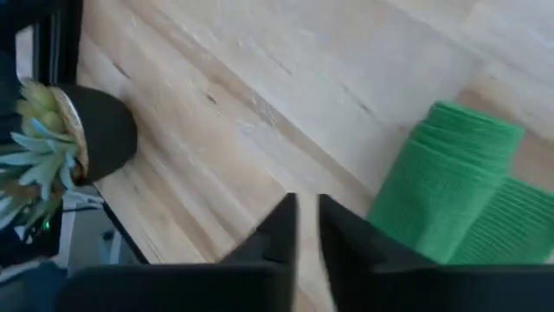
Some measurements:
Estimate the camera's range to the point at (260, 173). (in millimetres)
215
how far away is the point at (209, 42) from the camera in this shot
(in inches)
8.5
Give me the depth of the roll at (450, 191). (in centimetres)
11.8
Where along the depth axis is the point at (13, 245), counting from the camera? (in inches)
19.1
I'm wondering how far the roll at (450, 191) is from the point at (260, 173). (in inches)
5.1
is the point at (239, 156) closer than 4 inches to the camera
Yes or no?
no
